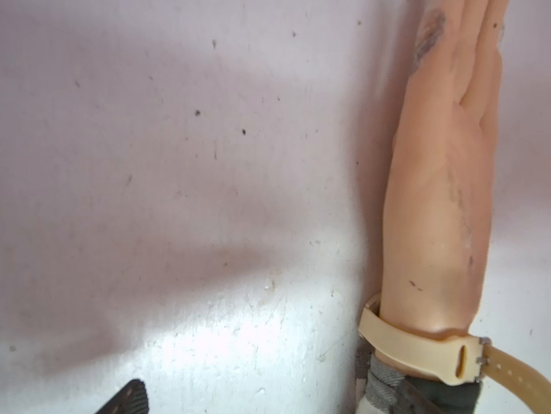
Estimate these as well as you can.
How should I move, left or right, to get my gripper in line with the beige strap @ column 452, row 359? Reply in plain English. Compared with the jaws, the beige strap @ column 452, row 359 is off to the right.
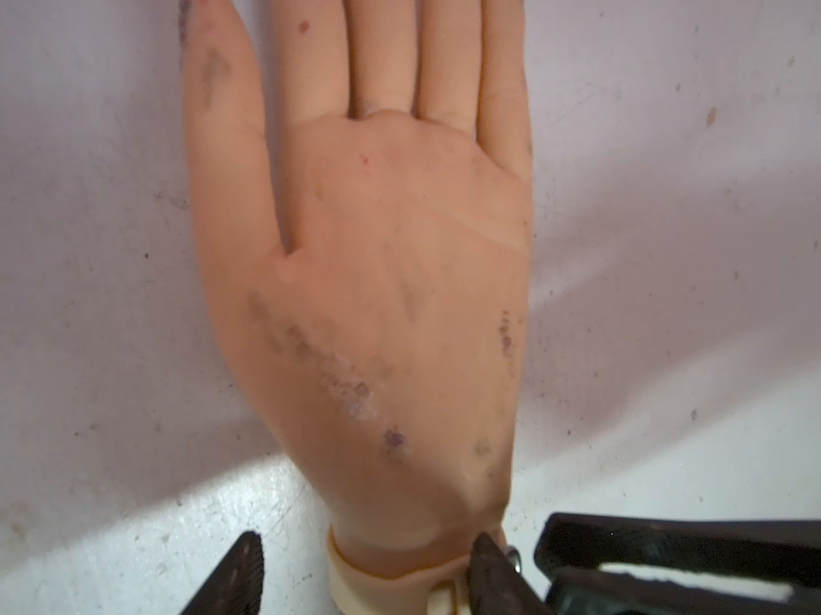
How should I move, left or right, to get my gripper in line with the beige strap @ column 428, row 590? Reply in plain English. Compared with the jaws, the beige strap @ column 428, row 590 is off to the right.
